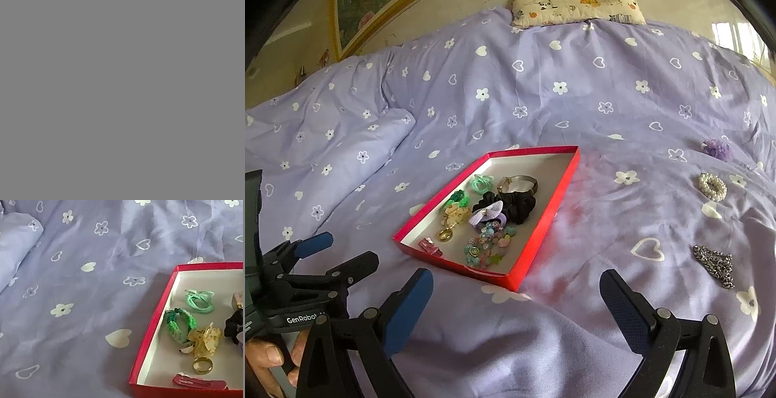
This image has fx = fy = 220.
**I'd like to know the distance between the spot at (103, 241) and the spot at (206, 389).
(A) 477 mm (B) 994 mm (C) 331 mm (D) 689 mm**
A

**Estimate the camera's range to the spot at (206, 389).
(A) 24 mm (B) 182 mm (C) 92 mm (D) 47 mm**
B

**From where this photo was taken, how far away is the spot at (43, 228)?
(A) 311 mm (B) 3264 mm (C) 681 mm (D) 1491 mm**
C

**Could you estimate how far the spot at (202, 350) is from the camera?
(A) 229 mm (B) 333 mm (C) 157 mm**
A

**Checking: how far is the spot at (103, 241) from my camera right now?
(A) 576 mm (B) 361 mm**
A

